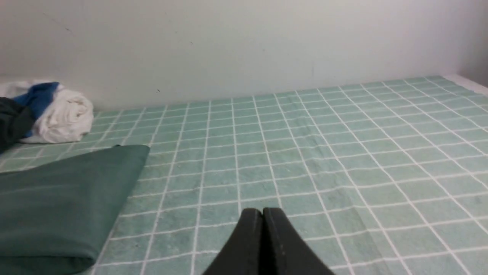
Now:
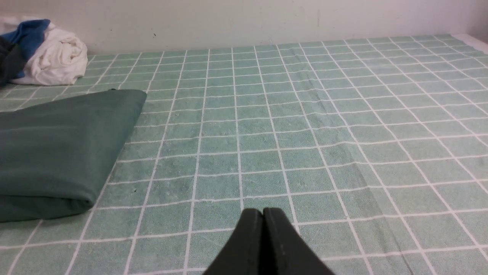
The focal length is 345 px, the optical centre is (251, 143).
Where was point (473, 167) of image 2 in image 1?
[471, 206]
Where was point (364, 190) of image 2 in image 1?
[364, 234]
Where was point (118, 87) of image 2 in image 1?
[122, 142]
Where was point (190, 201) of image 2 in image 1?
[190, 254]
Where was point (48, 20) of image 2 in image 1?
[57, 83]
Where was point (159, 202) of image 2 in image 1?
[161, 256]
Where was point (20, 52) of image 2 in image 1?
[30, 113]
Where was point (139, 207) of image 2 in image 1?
[141, 262]
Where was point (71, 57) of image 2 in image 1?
[77, 115]
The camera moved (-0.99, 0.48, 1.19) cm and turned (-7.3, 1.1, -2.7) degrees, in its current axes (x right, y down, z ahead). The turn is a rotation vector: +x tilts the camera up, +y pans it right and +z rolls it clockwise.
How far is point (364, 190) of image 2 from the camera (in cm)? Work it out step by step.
Match in image 1: (364, 234)
Lens distortion: small
With the camera's turn undone = (364, 234) rotated by (7.3, -1.1, 2.7) degrees = (351, 193)
Disparity in x = 351 - 364 = -13 px
Pixels from centre = 351 - 251 = 100 px
Depth = (focal length * move right - pixels from centre * move ahead) / disparity = (345 * (-0.99) - 100 * 1.19) / (-13) = (-341.55 - 119) / (-13) = -460.55 / (-13) = 35.4 cm
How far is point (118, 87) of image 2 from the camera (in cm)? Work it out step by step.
Match in image 1: (122, 142)
Lens distortion: small
With the camera's turn undone = (122, 142) rotated by (7.3, -1.1, 2.7) degrees = (114, 91)
Disparity in x = 114 - 118 = -4 px, too small to triangulate
Depth: about 57.6 cm
